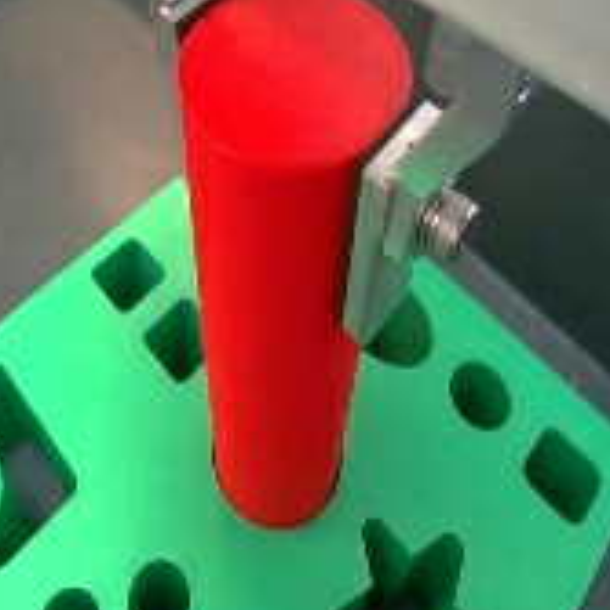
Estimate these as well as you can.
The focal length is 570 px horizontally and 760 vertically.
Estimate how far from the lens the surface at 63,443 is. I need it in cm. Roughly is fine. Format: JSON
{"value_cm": 22}
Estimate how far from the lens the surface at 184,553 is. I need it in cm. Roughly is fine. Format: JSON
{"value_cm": 20}
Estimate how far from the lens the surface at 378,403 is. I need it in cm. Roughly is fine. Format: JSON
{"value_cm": 24}
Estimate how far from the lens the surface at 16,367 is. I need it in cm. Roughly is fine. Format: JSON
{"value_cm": 23}
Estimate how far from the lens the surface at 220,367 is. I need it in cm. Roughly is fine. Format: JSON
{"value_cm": 16}
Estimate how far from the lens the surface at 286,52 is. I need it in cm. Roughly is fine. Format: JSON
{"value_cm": 13}
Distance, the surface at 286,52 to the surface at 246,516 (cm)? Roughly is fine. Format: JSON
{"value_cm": 13}
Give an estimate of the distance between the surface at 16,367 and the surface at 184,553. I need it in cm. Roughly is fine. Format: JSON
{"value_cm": 10}
